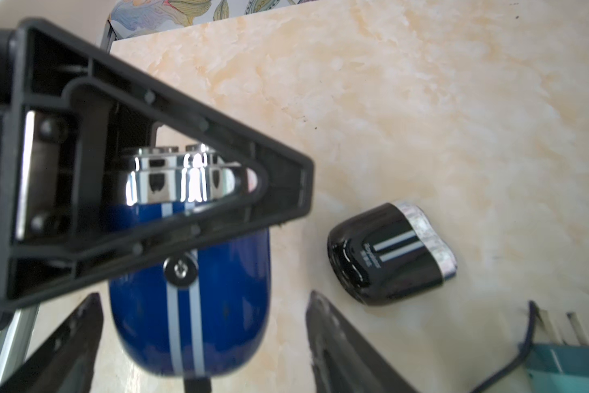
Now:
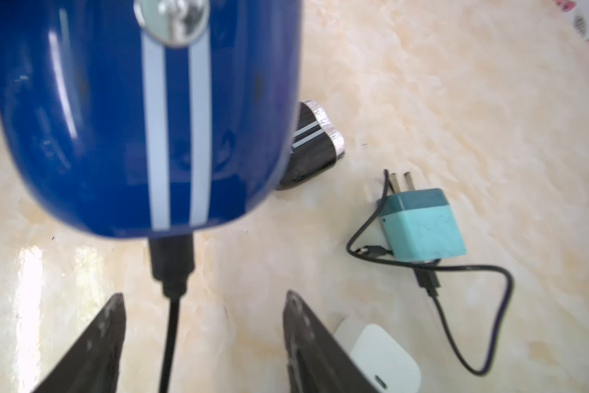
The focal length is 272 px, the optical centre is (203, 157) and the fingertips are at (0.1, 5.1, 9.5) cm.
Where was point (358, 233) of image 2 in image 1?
[488, 383]
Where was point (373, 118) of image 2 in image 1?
[512, 220]
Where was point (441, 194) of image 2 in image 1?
out of view
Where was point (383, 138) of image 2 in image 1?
[530, 251]
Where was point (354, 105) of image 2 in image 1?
[479, 203]
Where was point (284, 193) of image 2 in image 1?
[375, 309]
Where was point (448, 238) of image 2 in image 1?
out of view
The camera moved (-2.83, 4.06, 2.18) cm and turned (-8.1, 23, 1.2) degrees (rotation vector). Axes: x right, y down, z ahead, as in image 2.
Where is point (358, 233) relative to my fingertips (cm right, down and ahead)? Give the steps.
In image 1: (488, 383)
Lens distortion: small
Without the rotation = (488, 383) rotated by (8.1, -23, -1.2) degrees = (311, 278)
Disparity in x = 311 − 358 = -47 px
Pixels from centre = 311 − 203 = 108 px
Depth = (focal length × move right − pixels from centre × move ahead) / disparity = (272 × (-2.83) − 108 × 2.18) / (-47) = (-769.76 − 235.44) / (-47) = -1005.2 / (-47) = 21.4 cm
Right of the camera ≈ 12.3 cm
Down from the camera ≈ 5.5 cm
From the fingertips = (right, down, depth) − fingertips = (12.3, 5.5, 21.4) − (0.1, 5.1, 9.5) = (12.2, 0.4, 11.9) cm
Would the fingertips close on that exact spot? no
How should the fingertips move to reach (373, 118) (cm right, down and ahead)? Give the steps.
In image 1: (512, 220)
Lens distortion: small, but non-square pixels can throw off triangulation
Depth ≈ 25.6 cm
Right of the camera ≈ 16.0 cm
Down from the camera ≈ -3.4 cm
From the fingertips = (right, down, depth) − fingertips = (16.0, -3.4, 25.6) − (0.1, 5.1, 9.5) = (15.9, -8.5, 16.1) cm
Would the fingertips close on that exact spot? no
